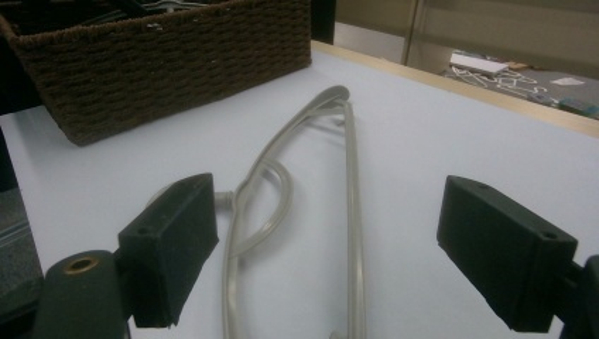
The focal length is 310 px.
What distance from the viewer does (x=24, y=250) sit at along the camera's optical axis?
100.2 centimetres

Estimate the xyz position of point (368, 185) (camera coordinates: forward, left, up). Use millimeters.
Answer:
(292, -66, -14)

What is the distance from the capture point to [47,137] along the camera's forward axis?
37.1 cm

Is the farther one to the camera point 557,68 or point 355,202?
point 557,68

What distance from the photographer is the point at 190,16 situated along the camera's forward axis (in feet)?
1.20

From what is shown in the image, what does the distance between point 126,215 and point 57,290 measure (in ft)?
0.79

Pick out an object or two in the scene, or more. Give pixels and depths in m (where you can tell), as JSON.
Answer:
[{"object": "basket wall", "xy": [170, 57], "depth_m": 0.371}, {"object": "hanger", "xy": [353, 191]}]

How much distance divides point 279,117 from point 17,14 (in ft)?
1.49

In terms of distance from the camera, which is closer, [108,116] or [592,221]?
[592,221]

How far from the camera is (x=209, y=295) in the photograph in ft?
0.69

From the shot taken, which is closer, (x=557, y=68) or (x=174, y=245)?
(x=174, y=245)

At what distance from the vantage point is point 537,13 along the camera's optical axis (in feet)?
4.15

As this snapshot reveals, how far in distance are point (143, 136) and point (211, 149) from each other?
9.4 cm

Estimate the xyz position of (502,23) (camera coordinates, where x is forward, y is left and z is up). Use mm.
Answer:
(1367, -917, 663)

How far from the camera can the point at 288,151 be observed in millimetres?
338

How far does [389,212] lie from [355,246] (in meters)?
0.06

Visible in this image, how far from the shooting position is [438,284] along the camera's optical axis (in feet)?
0.69

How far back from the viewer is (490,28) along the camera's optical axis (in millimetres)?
1406
